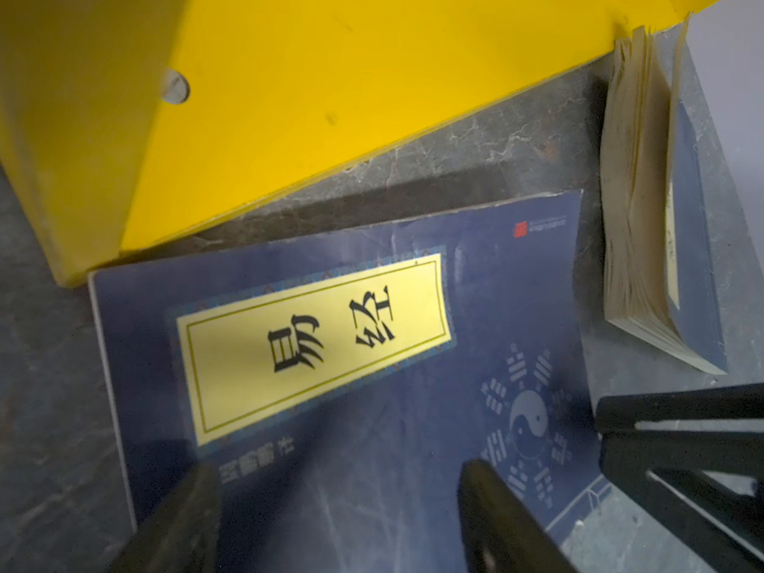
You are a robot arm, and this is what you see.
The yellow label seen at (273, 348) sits 10.4 centimeters from the camera.
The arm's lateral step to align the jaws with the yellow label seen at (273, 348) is 1.4 centimeters left.
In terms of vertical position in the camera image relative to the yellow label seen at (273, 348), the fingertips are further down.
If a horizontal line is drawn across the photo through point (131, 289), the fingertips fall below it.
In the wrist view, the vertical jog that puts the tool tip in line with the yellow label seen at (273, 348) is 2.1 centimeters up.
